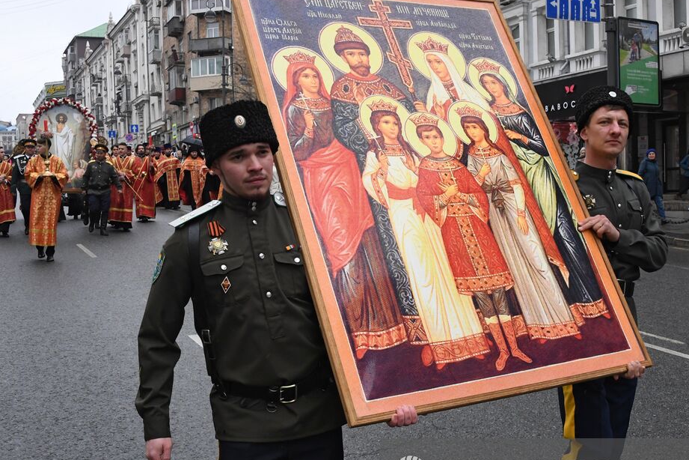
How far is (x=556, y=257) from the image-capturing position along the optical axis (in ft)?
10.0

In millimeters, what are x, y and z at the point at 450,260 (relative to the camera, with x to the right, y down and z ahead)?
(345, 99, 2866)

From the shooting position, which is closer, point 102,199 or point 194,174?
point 102,199

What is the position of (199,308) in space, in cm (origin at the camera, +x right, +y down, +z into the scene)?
(-46, 25, 282)

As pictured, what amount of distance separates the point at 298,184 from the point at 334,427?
0.77 metres

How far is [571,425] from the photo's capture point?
3.44 metres

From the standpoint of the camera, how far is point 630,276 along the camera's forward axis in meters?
3.56

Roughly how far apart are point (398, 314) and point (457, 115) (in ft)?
2.74

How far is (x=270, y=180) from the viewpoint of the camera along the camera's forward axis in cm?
278

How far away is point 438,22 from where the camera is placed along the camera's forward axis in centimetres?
336

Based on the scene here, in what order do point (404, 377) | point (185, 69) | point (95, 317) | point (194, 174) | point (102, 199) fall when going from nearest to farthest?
point (404, 377)
point (95, 317)
point (102, 199)
point (194, 174)
point (185, 69)

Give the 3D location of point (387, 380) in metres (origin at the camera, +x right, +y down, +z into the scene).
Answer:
(0.13, 0.44, 2.57)

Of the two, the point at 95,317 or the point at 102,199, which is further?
the point at 102,199

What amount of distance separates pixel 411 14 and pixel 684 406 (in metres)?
3.71

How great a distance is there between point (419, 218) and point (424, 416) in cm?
327

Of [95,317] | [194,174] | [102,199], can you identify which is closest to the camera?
[95,317]

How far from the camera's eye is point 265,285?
2.71 metres

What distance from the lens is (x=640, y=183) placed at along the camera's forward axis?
378 centimetres

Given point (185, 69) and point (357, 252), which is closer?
point (357, 252)

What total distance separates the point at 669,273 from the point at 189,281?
11.0 metres

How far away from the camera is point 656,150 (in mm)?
26688

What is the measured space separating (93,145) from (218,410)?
19.2 m

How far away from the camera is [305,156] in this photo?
113 inches
